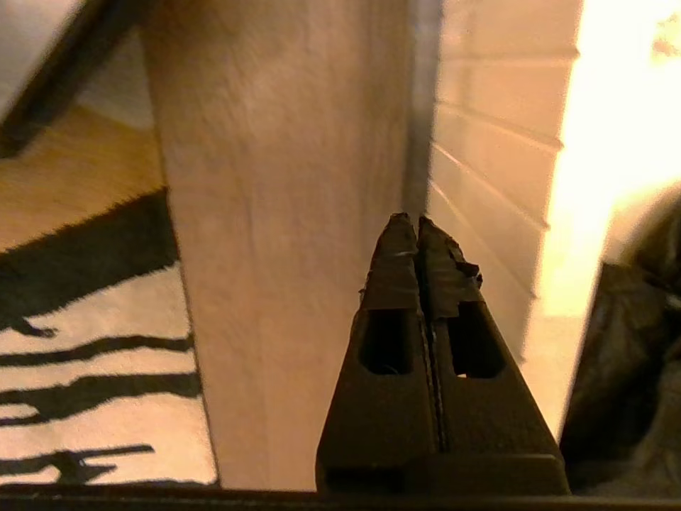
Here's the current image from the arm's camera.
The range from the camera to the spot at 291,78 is 0.485 meters.
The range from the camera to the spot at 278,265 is 0.562 meters.
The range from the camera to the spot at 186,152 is 0.508 meters.
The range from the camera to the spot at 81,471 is 0.653 meters.
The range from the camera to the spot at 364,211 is 0.544 meters.
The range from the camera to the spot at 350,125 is 0.506 meters.
